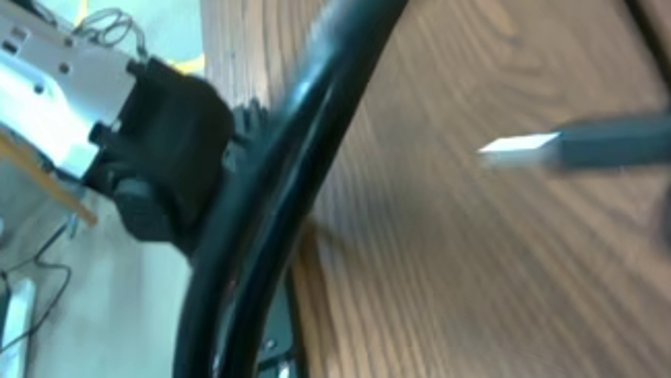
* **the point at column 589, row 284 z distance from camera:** 15.0 inches
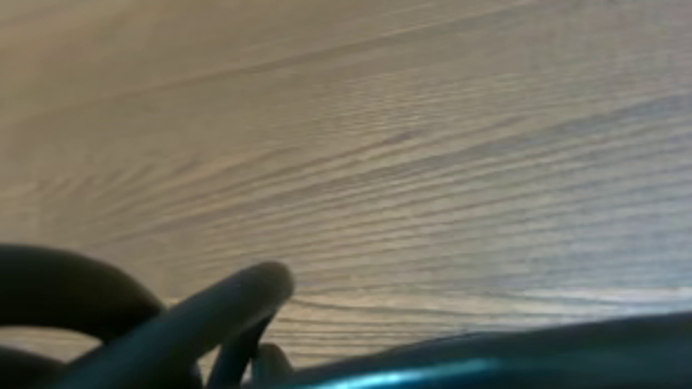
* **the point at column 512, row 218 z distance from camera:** 17.8 inches
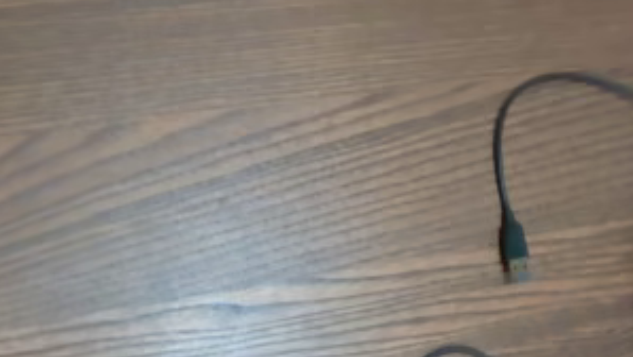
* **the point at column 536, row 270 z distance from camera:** 19.2 inches
